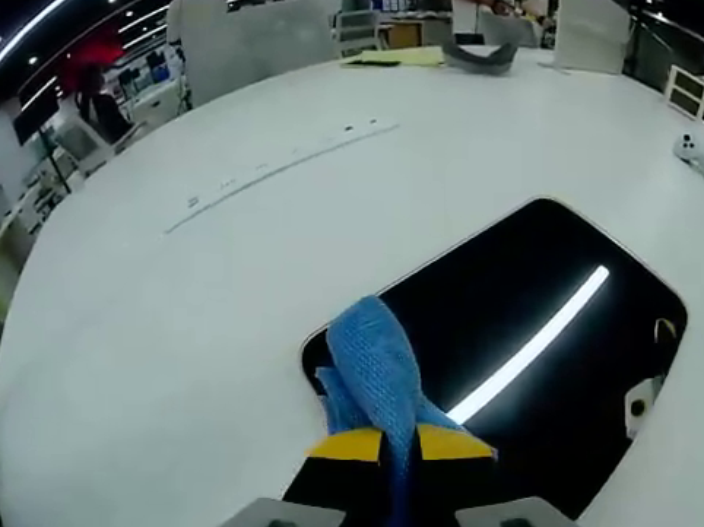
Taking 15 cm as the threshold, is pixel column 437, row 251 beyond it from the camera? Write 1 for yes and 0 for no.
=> 1
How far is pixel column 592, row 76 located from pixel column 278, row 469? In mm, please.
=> approximately 1203 mm
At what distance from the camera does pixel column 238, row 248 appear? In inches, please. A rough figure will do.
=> approximately 9 in
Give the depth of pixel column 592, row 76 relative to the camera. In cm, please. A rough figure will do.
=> approximately 64 cm
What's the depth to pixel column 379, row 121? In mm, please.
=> approximately 360 mm
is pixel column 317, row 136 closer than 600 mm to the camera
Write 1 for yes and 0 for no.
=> 1
